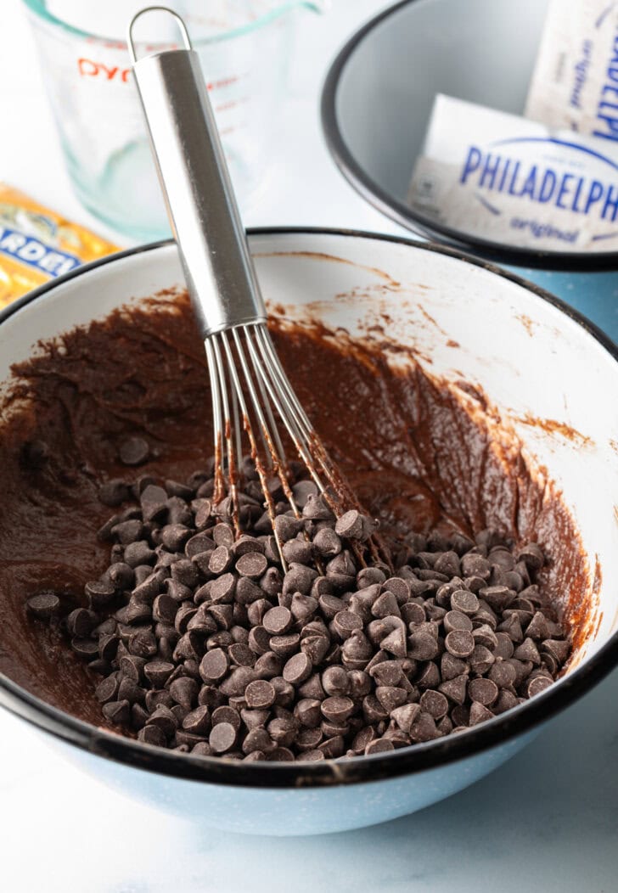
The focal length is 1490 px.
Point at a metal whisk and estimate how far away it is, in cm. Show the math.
Position in the image: (227, 288)
Edges: (147, 11), (280, 551)
Apparent span = sqrt((280 - 147)**2 + (551 - 11)**2) = 556 px
Real span ~ 19.7 cm
Distance from the camera = focal length * real span / apparent span = 1490 * 19.7 / 556 = 52.8 cm
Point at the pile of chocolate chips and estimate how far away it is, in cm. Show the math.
Position in the image: (301, 625)
Edges: (29, 603), (569, 648)
Apparent span = sqrt((569 - 29)**2 + (648 - 603)**2) = 542 px
Real span ~ 18.0 cm
Distance from the camera = focal length * real span / apparent span = 1490 * 18.0 / 542 = 49.5 cm
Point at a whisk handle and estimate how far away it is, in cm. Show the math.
Position in the image: (196, 189)
Edges: (167, 10), (231, 326)
Apparent span = sqrt((231 - 167)**2 + (326 - 10)**2) = 322 px
Real span ~ 11.4 cm
Distance from the camera = focal length * real span / apparent span = 1490 * 11.4 / 322 = 52.8 cm
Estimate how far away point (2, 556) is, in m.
0.521
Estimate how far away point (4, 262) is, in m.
0.672
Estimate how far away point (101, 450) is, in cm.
57.4
